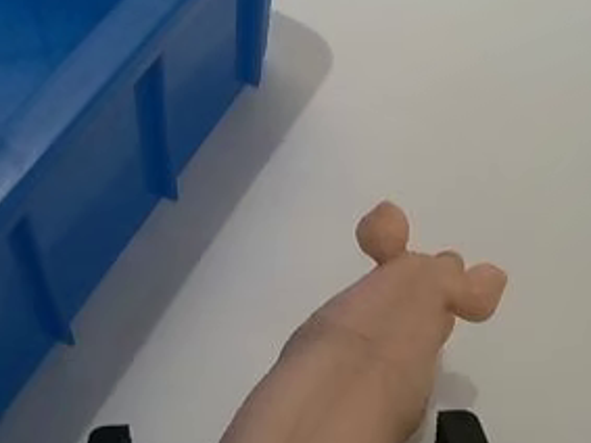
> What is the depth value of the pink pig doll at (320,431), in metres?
The range from the camera to the pink pig doll at (320,431) is 0.13 metres.
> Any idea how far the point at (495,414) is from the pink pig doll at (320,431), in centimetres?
The vector from the point at (495,414) to the pink pig doll at (320,431) has a length of 7 centimetres.
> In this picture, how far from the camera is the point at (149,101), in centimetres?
The point at (149,101) lies at roughly 17 centimetres from the camera.
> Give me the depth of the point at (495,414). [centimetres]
The point at (495,414) appears at a camera distance of 18 centimetres.
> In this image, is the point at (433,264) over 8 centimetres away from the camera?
yep
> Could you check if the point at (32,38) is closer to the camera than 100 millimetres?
nope
